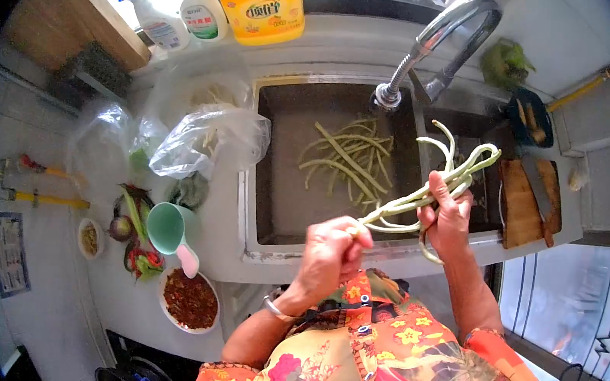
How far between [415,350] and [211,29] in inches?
25.38

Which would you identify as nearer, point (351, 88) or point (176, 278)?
point (176, 278)

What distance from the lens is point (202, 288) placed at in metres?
0.46

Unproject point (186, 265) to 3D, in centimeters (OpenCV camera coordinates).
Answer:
(-20.9, 12.8, 36.3)

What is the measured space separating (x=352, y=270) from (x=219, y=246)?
0.34 metres

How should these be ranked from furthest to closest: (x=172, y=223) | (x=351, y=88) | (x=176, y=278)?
(x=351, y=88), (x=176, y=278), (x=172, y=223)

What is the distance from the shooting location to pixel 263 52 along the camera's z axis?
0.51 m

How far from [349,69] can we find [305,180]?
0.31m

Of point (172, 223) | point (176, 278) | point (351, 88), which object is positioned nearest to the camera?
point (172, 223)

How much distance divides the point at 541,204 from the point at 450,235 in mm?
501

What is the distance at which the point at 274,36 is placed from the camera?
1.332 ft

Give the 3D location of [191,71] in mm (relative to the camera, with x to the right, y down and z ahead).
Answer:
(-286, -297, 490)

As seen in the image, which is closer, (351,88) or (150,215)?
(150,215)

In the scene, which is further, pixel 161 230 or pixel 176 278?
pixel 176 278

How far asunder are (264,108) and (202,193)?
11.71 inches

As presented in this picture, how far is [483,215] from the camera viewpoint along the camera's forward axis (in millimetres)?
598

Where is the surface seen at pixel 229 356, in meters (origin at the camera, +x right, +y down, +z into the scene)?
(-0.115, 0.238, 0.270)

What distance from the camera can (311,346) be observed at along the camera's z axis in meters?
0.21

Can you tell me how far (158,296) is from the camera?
45.9 cm

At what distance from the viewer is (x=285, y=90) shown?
0.63 meters

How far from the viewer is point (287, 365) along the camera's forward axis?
191 millimetres

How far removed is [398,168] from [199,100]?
0.55m

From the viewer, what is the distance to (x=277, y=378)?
7.10 inches
